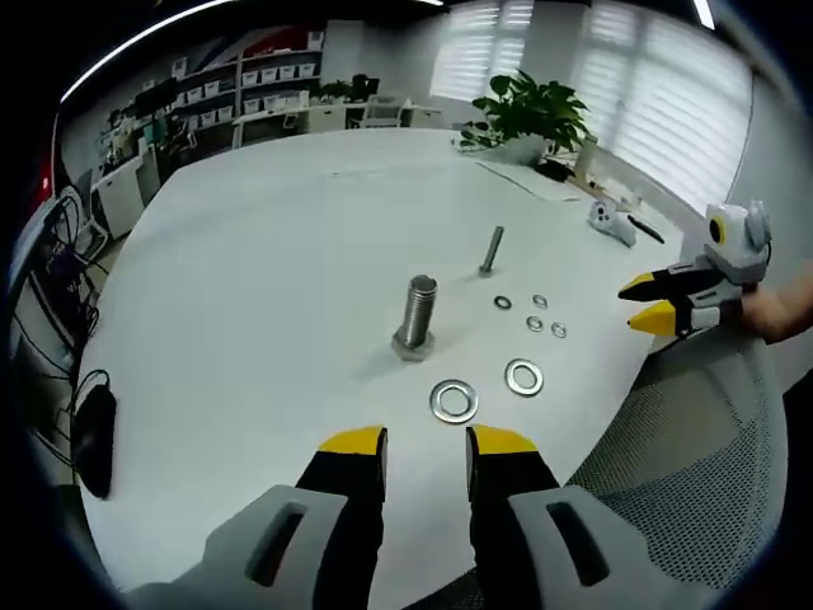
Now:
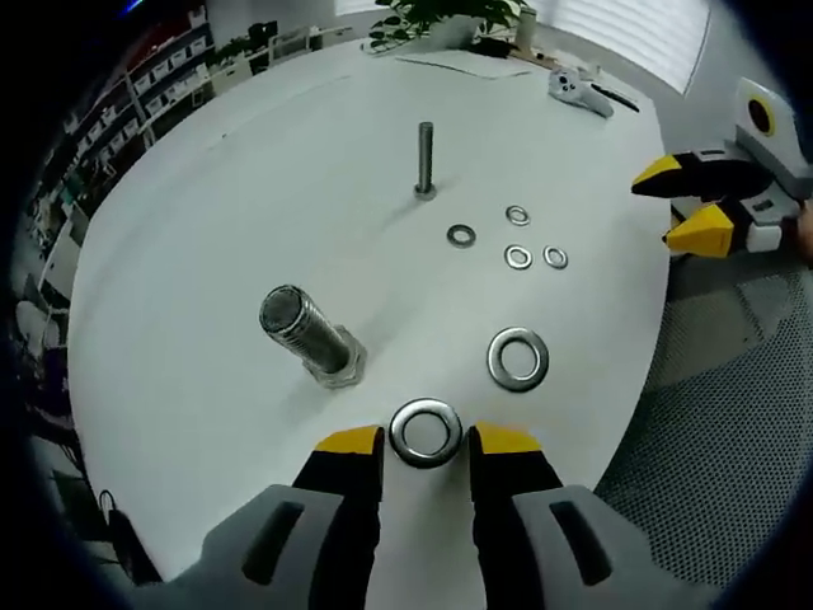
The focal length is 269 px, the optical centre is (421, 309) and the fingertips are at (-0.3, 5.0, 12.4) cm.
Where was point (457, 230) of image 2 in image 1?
[501, 299]
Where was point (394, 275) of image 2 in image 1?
[457, 311]
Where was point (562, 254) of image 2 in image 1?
[563, 330]
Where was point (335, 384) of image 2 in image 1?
[411, 356]
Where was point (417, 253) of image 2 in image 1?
[473, 304]
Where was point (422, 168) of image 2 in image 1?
[488, 256]
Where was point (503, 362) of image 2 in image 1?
[514, 377]
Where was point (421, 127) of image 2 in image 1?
[496, 230]
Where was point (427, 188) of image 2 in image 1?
[488, 269]
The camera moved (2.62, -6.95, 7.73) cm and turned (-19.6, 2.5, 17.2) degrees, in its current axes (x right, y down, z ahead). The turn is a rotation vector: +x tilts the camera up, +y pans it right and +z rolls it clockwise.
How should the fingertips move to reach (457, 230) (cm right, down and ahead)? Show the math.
In image 1: (501, 299)
Lens distortion: small
Corrected for the turn = (501, 299) rotated by (19.6, -2.5, -17.2) degrees = (474, 180)
Shift in y = 180 − 230 = -50 px
Pixels from centre = 180 − 309 = -129 px
Depth = (focal length × move down − pixels from centre × move ahead) / shift = (269 × (-6.95) − (-129) × 7.73) / (-50) = (-1869.55 − (-997.17)) / (-50) = -872.38 / (-50) = 17.4 cm
Right of the camera ≈ 2.4 cm
Down from the camera ≈ -5.3 cm
From the fingertips = (right, down, depth) − fingertips = (2.4, -5.3, 17.4) − (-0.3, 5.0, 12.4) = (2.7, -10.3, 5.0) cm
Between the fingers? no
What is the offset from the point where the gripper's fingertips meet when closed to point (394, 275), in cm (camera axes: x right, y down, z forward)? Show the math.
In image 1: (457, 311)
Lens distortion: small
Corrected for the turn = (457, 311) rotated by (19.6, -2.5, -17.2) degrees = (432, 207)
Shift in y = 207 − 275 = -68 px
Pixels from centre = 207 − 309 = -102 px
Depth = (focal length × move down − pixels from centre × move ahead) / shift = (269 × (-6.95) − (-102) × 7.73) / (-68) = (-1869.55 − (-788.46)) / (-68) = -1081.09 / (-68) = 15.9 cm
Right of the camera = (x − centre x) × depth / focal length = (394 − 421) × 15.9 / 269 = -1.6 cm
Down from the camera = (y − centre y) × depth / focal length = (275 − 309) × 15.9 / 269 = -2.0 cm
From the fingertips = (right, down, depth) − fingertips = (-1.6, -2.0, 15.9) − (-0.3, 5.0, 12.4) = (-1.3, -7.0, 3.5) cm
Between the fingers? no
